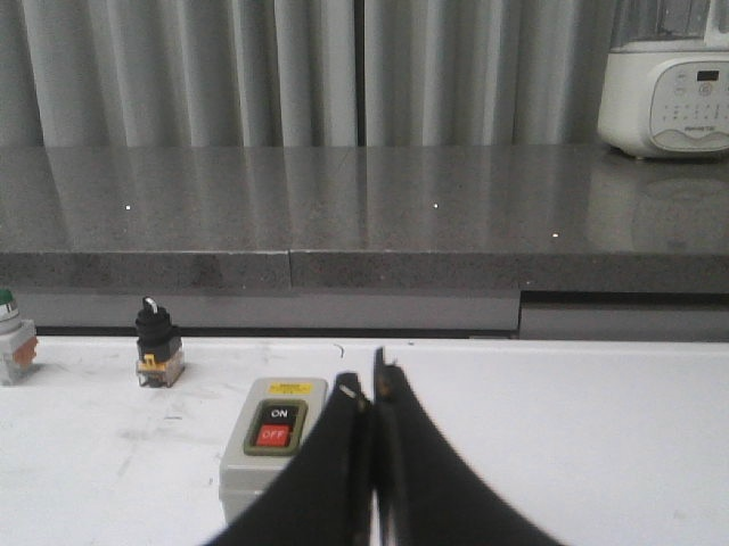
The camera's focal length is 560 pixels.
Input: Align with the switch box @ (281,408): left or right?
A: right
B: left
Output: B
Input: how far ahead of the gripper tips is the switch box @ (281,408) along its axis
A: 22.5 inches
B: 8.4 inches
C: 36.8 inches
D: 13.8 inches
Output: B
